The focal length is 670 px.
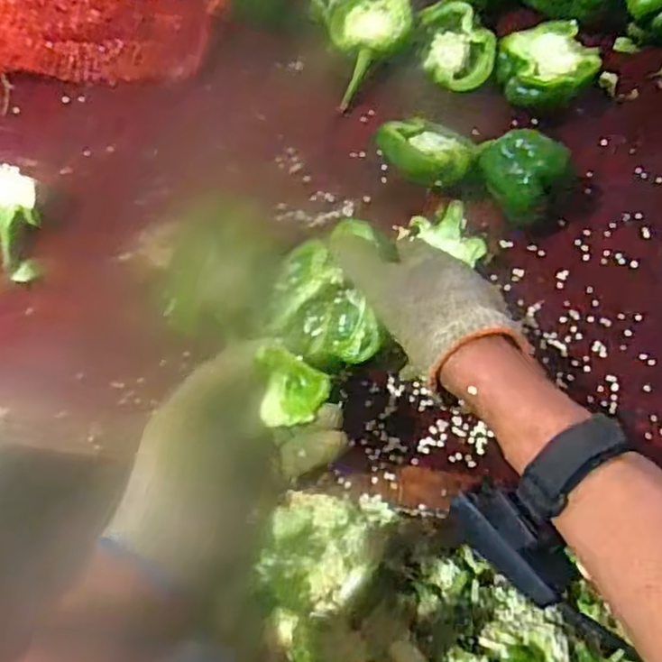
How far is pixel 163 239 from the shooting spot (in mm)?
508

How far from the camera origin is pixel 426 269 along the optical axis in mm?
418

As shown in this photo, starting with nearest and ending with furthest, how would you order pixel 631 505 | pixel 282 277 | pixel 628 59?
pixel 631 505 → pixel 282 277 → pixel 628 59

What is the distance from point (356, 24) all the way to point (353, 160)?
0.377 feet

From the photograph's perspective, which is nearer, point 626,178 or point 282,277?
point 282,277

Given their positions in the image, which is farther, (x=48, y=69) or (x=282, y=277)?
(x=48, y=69)

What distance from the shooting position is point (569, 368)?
47.7 cm

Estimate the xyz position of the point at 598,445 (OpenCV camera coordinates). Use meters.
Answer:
(0.128, 0.055, 0.321)

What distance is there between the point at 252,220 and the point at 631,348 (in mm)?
296

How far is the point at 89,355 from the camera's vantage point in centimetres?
46.6

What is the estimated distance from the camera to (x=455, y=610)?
1.797ft

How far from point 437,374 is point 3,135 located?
0.399m

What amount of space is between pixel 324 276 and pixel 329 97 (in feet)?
0.582

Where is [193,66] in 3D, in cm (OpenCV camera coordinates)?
(-11.4, -21.9, 55.5)

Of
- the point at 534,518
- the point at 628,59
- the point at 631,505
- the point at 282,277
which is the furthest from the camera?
the point at 628,59

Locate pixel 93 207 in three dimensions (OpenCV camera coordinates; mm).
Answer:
(-182, -94, 515)

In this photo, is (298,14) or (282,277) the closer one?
(282,277)

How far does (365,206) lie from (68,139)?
0.242 m

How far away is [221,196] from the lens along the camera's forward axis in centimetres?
52.6

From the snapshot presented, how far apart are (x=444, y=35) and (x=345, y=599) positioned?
1.538ft

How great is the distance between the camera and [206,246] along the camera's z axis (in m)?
0.502

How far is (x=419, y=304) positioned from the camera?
39.6 cm

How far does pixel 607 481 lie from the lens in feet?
1.022
